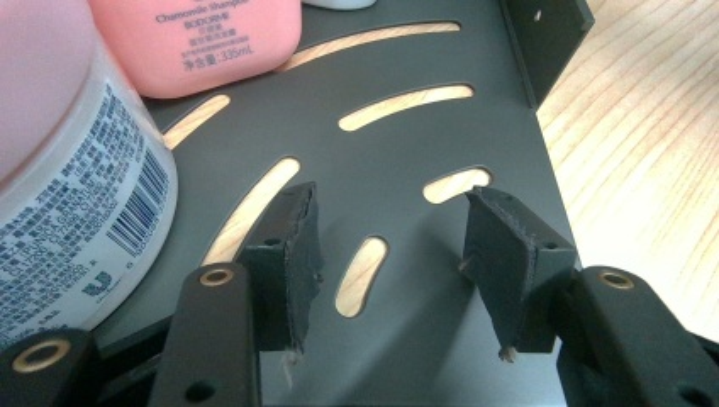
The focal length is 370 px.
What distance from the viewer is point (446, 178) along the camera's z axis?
0.125m

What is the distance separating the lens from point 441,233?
0.115 metres

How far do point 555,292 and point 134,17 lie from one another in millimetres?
123

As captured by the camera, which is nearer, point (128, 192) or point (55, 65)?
point (55, 65)

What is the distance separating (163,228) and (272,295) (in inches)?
2.02

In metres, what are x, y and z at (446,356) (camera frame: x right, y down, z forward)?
(0.023, 0.040, 0.097)

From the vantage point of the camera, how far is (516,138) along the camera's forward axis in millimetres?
135

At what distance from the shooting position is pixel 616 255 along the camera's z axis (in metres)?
0.117

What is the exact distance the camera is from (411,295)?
10.4 cm

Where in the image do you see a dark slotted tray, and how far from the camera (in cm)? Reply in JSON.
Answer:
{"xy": [407, 134], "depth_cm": 13.3}

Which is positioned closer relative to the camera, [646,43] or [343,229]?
[343,229]

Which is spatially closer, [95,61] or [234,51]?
[95,61]

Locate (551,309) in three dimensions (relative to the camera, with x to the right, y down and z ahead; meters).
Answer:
(0.035, 0.019, 0.067)

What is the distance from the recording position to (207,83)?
130 millimetres

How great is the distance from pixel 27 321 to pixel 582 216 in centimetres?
15.2

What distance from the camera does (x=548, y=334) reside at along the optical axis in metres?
0.070

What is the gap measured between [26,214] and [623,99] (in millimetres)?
194

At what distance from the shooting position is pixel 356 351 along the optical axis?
0.096m
